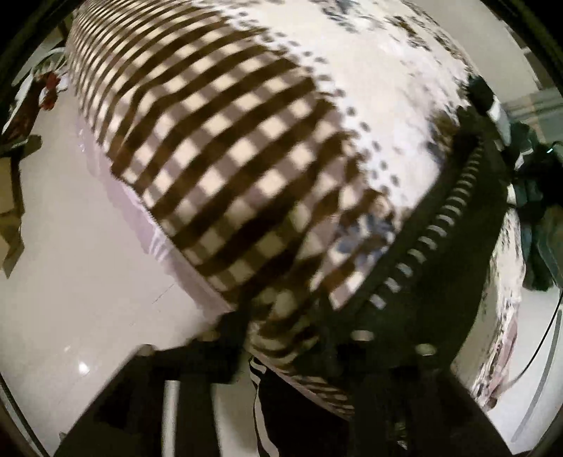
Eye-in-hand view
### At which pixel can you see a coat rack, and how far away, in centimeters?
Can't see any coat rack.

### Work out how far the point at column 437, row 143 is from the camera's viewpoint. I need it in centimeters.
23.3

### At which pixel can you see a floral cover, and how far away, in centimeters?
column 387, row 70, 20.6 centimeters

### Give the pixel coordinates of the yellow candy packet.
Not visible.

### The point at column 367, row 82: more than 11 centimeters from the lens or not?
Yep.

